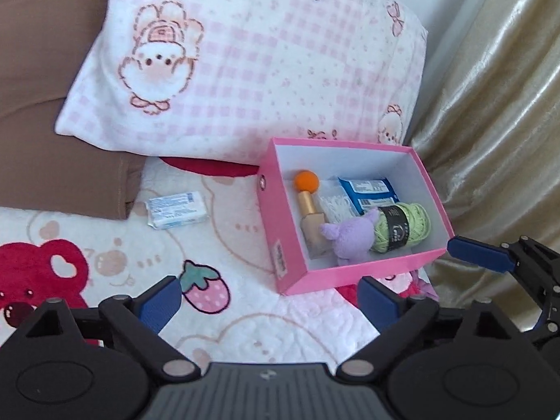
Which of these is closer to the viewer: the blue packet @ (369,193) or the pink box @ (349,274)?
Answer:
Looks like the pink box.
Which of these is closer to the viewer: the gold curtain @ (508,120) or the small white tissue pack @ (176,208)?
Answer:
Looks like the small white tissue pack.
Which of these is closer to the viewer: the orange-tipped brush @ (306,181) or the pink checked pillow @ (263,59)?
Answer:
Looks like the pink checked pillow.
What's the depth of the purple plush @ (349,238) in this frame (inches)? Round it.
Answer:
The depth is 17 in.
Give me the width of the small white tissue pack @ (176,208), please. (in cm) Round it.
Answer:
5 cm, roughly.
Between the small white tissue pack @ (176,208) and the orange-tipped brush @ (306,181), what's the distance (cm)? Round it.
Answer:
They're about 21 cm apart.
